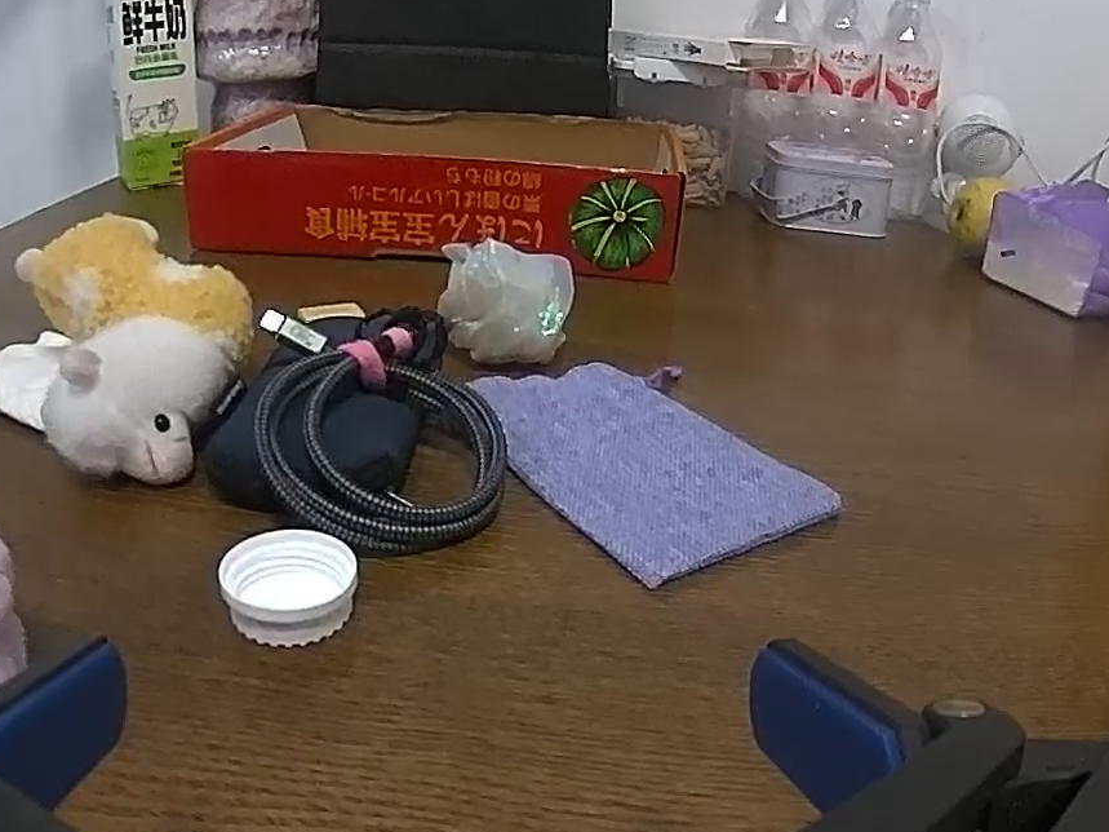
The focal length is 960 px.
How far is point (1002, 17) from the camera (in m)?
0.753
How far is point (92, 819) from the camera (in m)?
0.210
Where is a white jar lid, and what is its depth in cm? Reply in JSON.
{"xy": [284, 585], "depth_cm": 27.6}
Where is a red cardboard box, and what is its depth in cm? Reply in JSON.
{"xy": [298, 177], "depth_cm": 60.5}
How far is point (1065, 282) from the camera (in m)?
0.581
